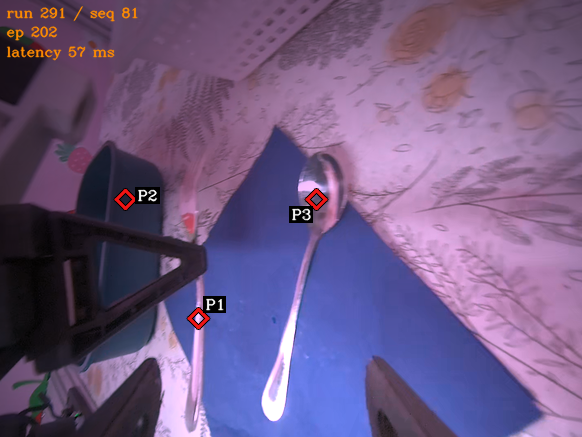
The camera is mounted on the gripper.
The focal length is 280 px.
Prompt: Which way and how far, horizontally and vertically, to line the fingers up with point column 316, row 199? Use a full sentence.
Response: Relative to where the gripper currently aims, point column 316, row 199 lies 1.4 in to the right and 0.8 in up.

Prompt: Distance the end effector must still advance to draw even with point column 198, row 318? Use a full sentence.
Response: The forward distance from the fingertips along the gripper's pointing direction to point column 198, row 318 is 4.7 in.

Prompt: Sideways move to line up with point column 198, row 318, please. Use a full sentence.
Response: Compared with the fingertips, point column 198, row 318 sits off to the side by 2.2 in to the left.

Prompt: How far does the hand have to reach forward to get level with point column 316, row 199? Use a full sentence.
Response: The approach depth from the fingertips to point column 316, row 199 is about 3.7 in.

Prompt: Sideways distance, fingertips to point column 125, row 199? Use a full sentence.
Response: The TCP must translate sideways to align with point column 125, row 199, by 5.9 in to the left.

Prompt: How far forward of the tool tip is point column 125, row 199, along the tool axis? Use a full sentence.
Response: Along the tool axis, point column 125, row 199 sits beyond the tool tip by 8.7 in.

